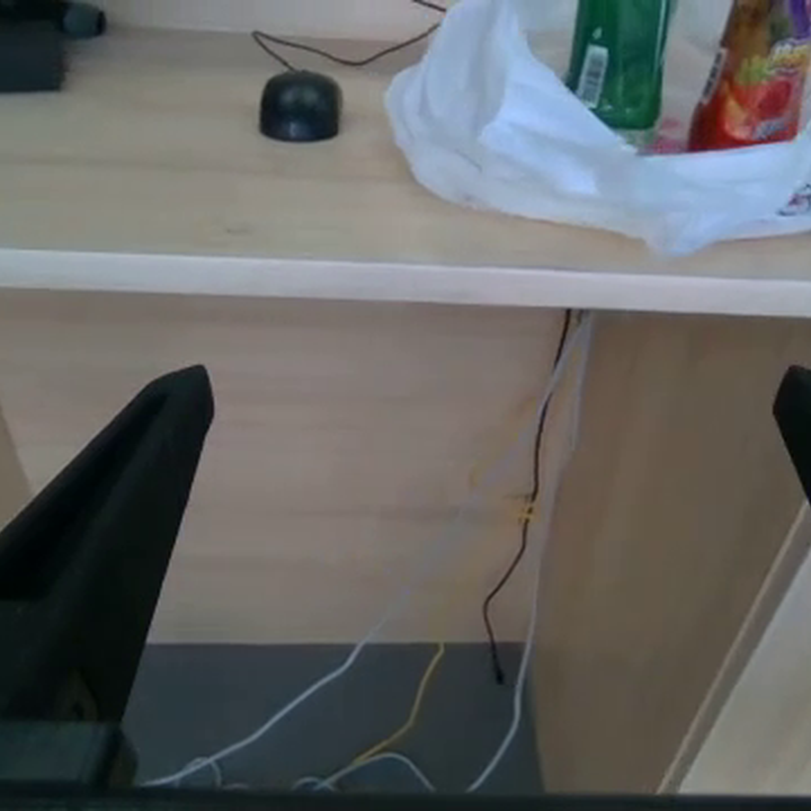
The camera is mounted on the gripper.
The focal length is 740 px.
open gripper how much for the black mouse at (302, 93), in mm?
49 millimeters

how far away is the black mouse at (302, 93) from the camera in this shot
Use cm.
45.7 centimeters

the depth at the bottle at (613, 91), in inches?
17.8 inches

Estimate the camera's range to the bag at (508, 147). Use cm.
30.8 centimeters

